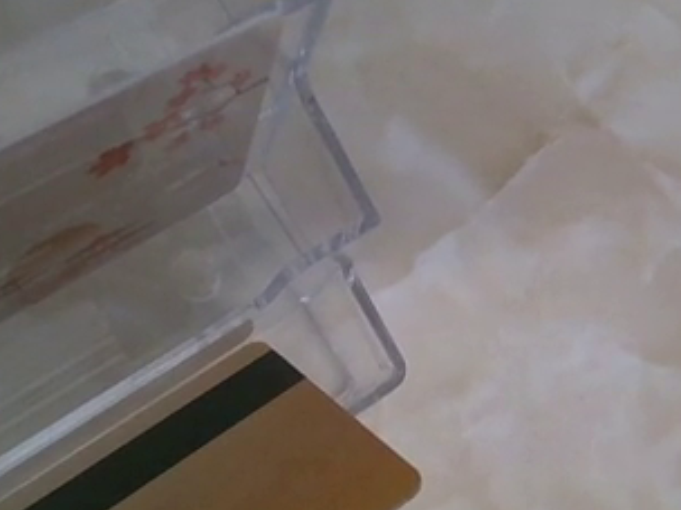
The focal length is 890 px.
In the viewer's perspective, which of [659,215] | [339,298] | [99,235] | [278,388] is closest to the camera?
[99,235]

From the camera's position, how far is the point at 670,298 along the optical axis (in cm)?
19.0

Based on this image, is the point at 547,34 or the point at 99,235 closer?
the point at 99,235

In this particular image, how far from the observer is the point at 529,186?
0.182 metres

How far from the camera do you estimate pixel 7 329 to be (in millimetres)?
149

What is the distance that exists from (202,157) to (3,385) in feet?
0.196

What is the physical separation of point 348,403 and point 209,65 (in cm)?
9.0

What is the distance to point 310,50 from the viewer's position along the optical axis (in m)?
0.166

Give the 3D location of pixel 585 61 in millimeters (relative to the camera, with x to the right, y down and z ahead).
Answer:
(53, -42, 189)

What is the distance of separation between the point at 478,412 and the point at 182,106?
10.1 centimetres

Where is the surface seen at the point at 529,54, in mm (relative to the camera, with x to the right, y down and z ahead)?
(40, -42, 185)

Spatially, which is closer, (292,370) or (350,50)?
(292,370)

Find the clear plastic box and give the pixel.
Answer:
(7, 65)

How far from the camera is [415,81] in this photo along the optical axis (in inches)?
6.93

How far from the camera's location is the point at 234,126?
0.112 meters

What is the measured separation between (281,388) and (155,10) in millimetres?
72

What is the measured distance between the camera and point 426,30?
0.178 m

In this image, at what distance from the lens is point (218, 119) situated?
106 millimetres
